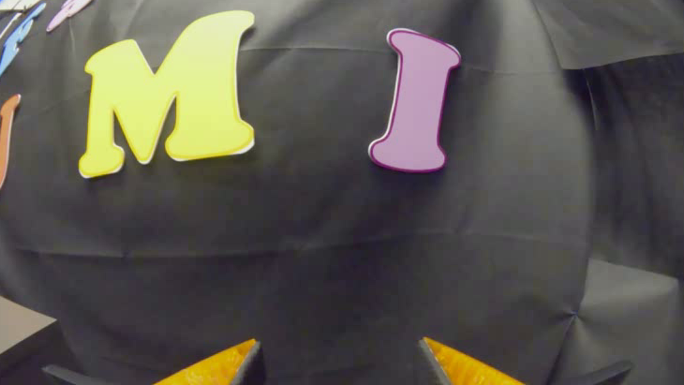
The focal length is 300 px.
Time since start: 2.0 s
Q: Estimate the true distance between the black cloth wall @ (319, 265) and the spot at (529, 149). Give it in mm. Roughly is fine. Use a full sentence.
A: The Euclidean distance from the black cloth wall @ (319, 265) to the spot at (529, 149) measures 419 mm.
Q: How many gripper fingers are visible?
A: Two
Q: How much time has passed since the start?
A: 2.0 s have passed since the start.
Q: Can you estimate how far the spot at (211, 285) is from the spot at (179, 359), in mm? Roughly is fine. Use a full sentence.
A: In the real scene, the spot at (179, 359) and the spot at (211, 285) are separated by 239 mm, point to point.
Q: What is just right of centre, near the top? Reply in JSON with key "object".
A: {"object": "purple letter I"}
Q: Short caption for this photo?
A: Colourful letters on black cloth
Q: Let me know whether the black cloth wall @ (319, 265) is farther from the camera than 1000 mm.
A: no
